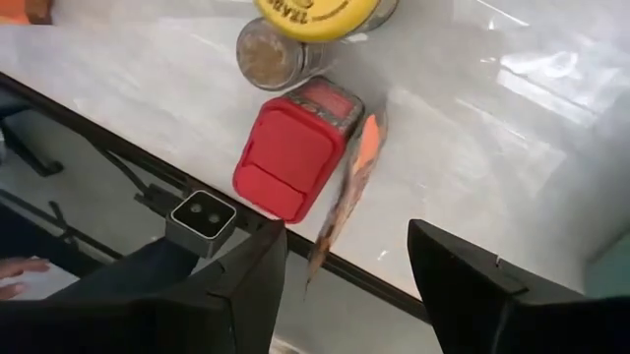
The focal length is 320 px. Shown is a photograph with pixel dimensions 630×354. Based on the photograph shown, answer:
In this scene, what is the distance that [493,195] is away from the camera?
23.2 cm

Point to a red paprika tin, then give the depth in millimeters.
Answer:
(294, 147), 164 millimeters

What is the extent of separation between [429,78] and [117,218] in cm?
189.8

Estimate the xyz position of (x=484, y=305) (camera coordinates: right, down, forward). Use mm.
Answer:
(33, 26, 65)

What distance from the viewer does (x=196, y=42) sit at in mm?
242

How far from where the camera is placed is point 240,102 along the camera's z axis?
254mm

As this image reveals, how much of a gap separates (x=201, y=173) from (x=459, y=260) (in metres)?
0.268

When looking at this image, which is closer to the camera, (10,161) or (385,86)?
(385,86)

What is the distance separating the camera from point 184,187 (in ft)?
0.989

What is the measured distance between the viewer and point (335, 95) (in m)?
0.200

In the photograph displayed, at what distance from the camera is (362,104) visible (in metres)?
0.223

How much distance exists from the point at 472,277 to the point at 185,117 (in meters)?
0.266

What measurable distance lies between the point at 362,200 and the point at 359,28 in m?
0.166

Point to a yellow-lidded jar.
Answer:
(315,12)

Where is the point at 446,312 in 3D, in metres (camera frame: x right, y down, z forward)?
(0.032, 0.034, 0.080)

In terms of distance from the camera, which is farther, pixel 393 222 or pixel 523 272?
pixel 393 222

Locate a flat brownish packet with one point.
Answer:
(346, 192)

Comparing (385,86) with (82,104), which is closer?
(385,86)

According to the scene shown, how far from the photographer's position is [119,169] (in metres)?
0.319

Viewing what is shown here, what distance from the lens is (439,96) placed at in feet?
0.697
